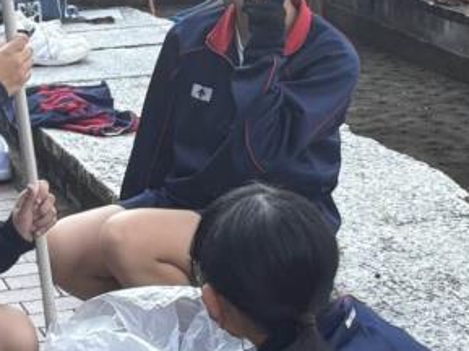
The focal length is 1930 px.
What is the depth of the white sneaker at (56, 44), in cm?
832.8
